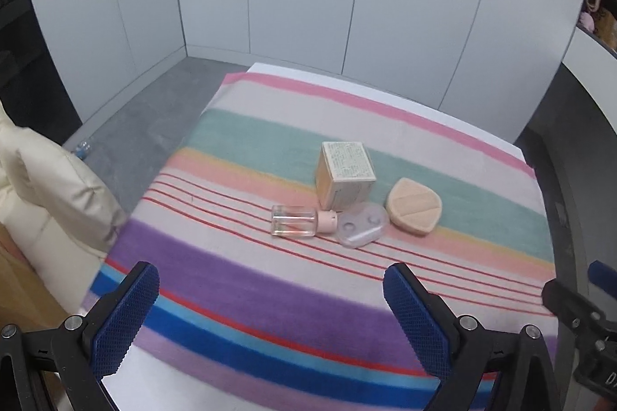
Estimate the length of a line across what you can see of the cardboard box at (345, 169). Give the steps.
Actual size ≈ 6.6 cm
Opposite edges: (345, 141), (345, 208)
Size in pixels = 208 − 141 = 67 px
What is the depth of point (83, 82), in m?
0.867
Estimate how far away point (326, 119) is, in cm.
35.9
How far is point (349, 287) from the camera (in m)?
0.225
